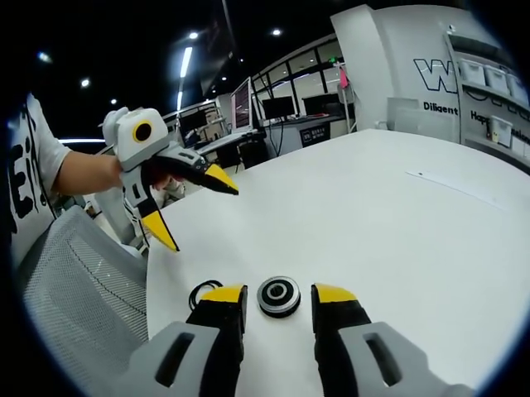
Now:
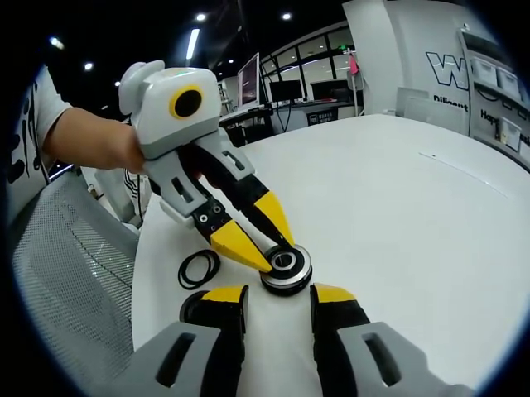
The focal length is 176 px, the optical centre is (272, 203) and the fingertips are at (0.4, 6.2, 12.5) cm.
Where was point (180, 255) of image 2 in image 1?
[188, 282]
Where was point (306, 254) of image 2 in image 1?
[295, 285]
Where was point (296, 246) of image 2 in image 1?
[287, 278]
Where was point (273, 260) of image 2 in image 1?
[268, 290]
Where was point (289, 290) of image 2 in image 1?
[282, 313]
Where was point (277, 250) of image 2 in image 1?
[272, 282]
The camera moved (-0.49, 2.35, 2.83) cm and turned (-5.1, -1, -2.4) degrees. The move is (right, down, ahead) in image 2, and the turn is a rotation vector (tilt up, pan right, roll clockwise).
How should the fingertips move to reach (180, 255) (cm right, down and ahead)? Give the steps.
In image 1: (188, 282)
Lens distortion: too large to triangulate
Depth by eye ≈ 18.2 cm
Right of the camera ≈ -11.0 cm
Down from the camera ≈ 6.2 cm
Offset = (right, down, depth) - fingertips = (-11.0, 6.2, 18.2) - (0.4, 6.2, 12.5) = (-11.4, 0.0, 5.7) cm
Between the fingers? no
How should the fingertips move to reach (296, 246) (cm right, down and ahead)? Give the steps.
In image 1: (287, 278)
Lens distortion: too large to triangulate
Depth by eye ≈ 13.9 cm
Right of the camera = (x - centre x) · depth / focal length = (296 - 272) · 13.9 / 176 = 1.9 cm
Down from the camera = (y - centre y) · depth / focal length = (246 - 203) · 13.9 / 176 = 3.4 cm
Offset = (right, down, depth) - fingertips = (1.9, 3.4, 13.9) - (0.4, 6.2, 12.5) = (1.5, -2.8, 1.4) cm
Between the fingers? no
